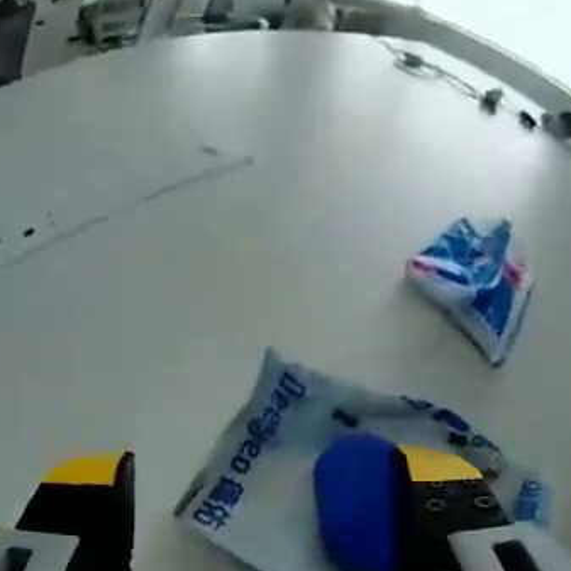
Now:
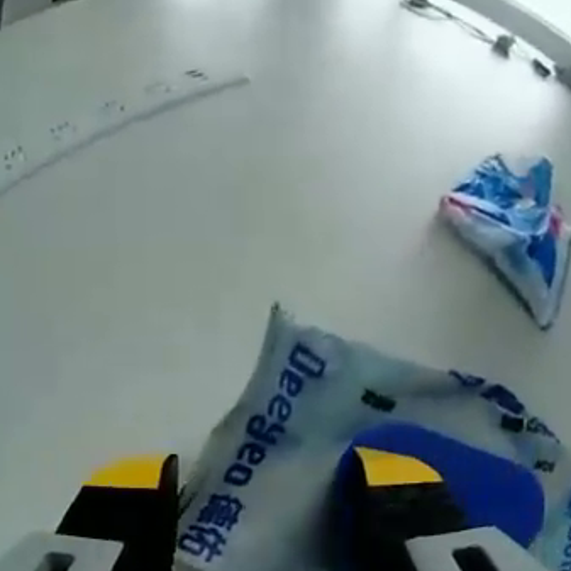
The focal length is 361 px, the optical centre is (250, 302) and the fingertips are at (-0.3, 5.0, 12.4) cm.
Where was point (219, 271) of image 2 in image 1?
[221, 318]
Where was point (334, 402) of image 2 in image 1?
[311, 417]
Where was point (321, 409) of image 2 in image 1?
[300, 422]
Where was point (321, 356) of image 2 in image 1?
[302, 383]
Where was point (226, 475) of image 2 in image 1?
[232, 464]
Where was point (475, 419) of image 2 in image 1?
[426, 435]
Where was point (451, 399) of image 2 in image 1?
[406, 419]
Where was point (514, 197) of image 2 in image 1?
[475, 255]
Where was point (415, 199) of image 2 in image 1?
[388, 261]
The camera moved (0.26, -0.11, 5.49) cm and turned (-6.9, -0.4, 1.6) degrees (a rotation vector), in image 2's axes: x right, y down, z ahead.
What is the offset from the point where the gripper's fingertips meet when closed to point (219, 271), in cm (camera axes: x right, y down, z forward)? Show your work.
Same point in image 1: (221, 318)
Lens distortion: small
With the camera's turn undone = (221, 318) rotated by (6.9, 0.4, -1.6) degrees = (223, 275)
Disparity in x = 223 − 219 = 4 px, too small to triangulate
Depth ≈ 17.4 cm
Right of the camera = (x − centre x) × depth ÷ focal length = (219 − 250) × 17.4 ÷ 361 = -1.5 cm
Down from the camera = (y − centre y) × depth ÷ focal length = (271 − 302) × 17.4 ÷ 361 = -1.5 cm
Offset = (right, down, depth) − fingertips = (-1.5, -1.5, 17.4) − (-0.3, 5.0, 12.4) = (-1.2, -6.5, 5.0) cm
Would the fingertips close on that exact spot? no
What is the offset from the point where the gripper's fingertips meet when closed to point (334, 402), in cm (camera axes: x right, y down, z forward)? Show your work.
Same point in image 1: (311, 417)
Lens distortion: small
With the camera's turn undone = (311, 417) rotated by (6.9, 0.4, -1.6) degrees = (314, 369)
Disparity in y = 369 − 402 = -33 px
Pixels from centre = 369 − 302 = 67 px
Depth = (focal length × move down − pixels from centre × move ahead) ÷ disparity = (361 × (-0.11) − 67 × 5.49) ÷ (-33) = (-39.71 − 367.83) ÷ (-33) = -407.54 ÷ (-33) = 12.3 cm
Right of the camera ≈ 3.0 cm
Down from the camera ≈ 3.6 cm
Offset = (right, down, depth) − fingertips = (3.0, 3.6, 12.3) − (-0.3, 5.0, 12.4) = (3.3, -1.4, -0.1) cm
Would the fingertips close on that exact spot? maybe
